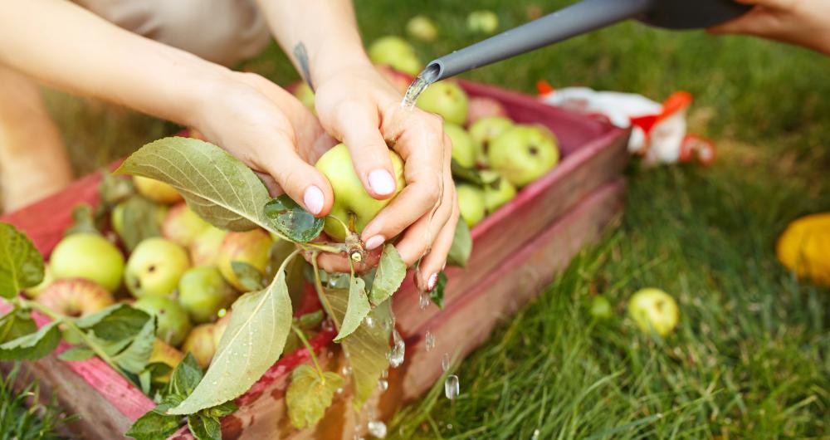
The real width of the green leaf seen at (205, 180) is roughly 4 cm.
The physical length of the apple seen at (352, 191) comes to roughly 6 cm.
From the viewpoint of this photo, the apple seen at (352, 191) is 68 cm away.
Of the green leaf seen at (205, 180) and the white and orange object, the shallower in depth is the green leaf.
